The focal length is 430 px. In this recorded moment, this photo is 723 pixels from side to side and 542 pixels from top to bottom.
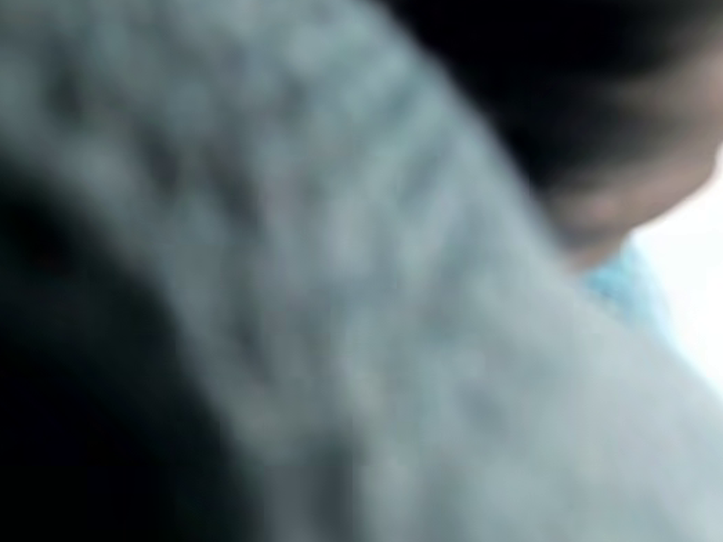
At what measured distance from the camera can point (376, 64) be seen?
0.231 ft

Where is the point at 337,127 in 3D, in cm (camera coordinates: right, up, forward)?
(-0.3, 2.1, 6.5)

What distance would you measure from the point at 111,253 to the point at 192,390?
0.065 ft

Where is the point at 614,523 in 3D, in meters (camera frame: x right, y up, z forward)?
(0.037, -0.037, 0.062)

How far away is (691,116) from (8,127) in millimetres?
112

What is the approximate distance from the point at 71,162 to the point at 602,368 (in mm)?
81

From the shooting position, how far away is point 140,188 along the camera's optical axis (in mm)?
57

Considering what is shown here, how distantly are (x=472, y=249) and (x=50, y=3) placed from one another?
0.06 metres

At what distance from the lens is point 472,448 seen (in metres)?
0.07

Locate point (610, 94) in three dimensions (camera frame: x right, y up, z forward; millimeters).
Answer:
(36, 25, 64)

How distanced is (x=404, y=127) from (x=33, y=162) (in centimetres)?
5.2

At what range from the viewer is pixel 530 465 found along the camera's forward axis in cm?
4.8

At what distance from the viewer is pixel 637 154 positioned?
0.07 meters

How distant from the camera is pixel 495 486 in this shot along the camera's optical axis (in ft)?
0.25

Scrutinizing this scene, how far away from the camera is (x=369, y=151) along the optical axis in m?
0.07

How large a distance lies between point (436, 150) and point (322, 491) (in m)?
0.04

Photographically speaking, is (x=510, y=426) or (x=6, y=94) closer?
(x=510, y=426)

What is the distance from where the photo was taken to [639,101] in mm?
65

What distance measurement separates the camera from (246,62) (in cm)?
6.2
